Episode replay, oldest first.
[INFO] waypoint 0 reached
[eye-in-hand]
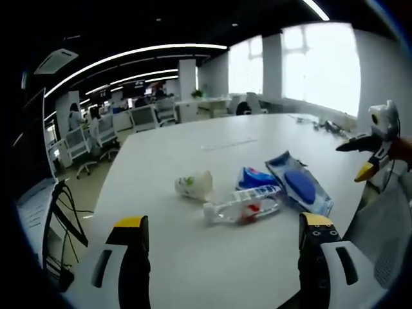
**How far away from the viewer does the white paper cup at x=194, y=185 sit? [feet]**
around 1.0 feet

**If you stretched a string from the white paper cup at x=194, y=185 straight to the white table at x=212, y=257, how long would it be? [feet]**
around 0.5 feet

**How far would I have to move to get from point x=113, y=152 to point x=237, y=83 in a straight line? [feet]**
around 13.1 feet

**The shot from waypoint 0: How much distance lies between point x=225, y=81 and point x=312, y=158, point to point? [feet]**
around 15.8 feet

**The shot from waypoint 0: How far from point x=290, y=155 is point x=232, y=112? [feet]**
around 7.6 feet

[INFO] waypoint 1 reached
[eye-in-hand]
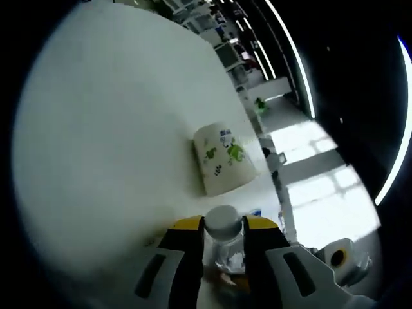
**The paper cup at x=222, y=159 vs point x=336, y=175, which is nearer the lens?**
the paper cup at x=222, y=159

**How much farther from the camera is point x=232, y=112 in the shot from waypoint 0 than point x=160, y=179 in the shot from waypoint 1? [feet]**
7.9 feet

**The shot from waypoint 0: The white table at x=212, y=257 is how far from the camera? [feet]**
around 0.7 feet

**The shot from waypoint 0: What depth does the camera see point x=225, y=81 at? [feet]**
around 14.4 feet

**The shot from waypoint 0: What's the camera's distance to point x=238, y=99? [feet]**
around 7.8 feet

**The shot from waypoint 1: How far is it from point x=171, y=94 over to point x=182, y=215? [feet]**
around 0.5 feet

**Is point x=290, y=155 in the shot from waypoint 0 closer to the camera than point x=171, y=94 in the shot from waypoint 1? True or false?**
false

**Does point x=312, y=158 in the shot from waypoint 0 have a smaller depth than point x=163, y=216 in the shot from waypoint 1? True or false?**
false

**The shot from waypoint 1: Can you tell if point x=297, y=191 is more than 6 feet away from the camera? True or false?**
true

